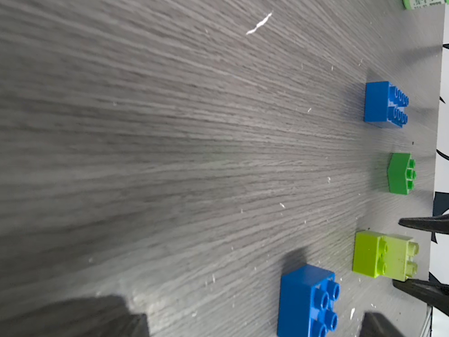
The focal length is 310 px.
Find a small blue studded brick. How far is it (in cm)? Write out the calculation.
Pixel: (384, 97)
Opposite edges: (385, 126), (388, 81)
Size in the image = √((388 − 385)² + (126 − 81)²) = 45 px
Actual size ≈ 3.5 cm
Depth = focal length × actual size ÷ size in the image = 310 × 3.5 ÷ 45 = 24.1 cm
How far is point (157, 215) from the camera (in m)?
0.10
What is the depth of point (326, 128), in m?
0.20
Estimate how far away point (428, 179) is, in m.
0.59
